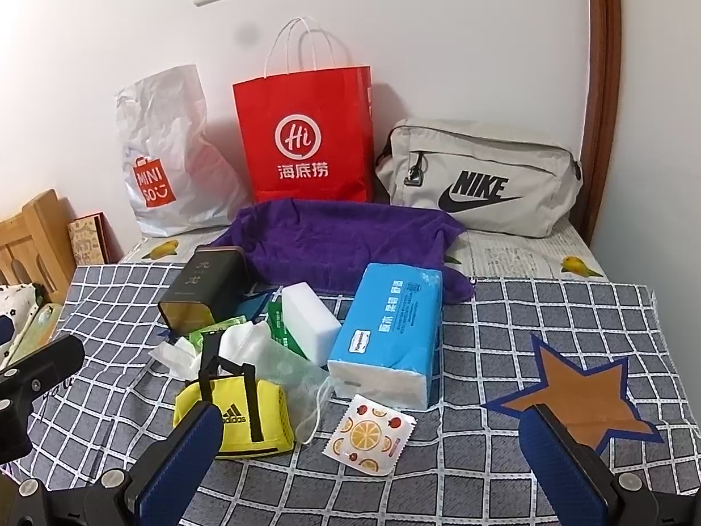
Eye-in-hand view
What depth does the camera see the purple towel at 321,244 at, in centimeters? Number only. 54.6
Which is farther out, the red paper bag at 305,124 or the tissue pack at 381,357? red paper bag
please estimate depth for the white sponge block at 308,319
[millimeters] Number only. 336
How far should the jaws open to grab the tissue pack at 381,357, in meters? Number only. 0.088
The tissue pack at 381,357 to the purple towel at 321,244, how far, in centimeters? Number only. 29.9
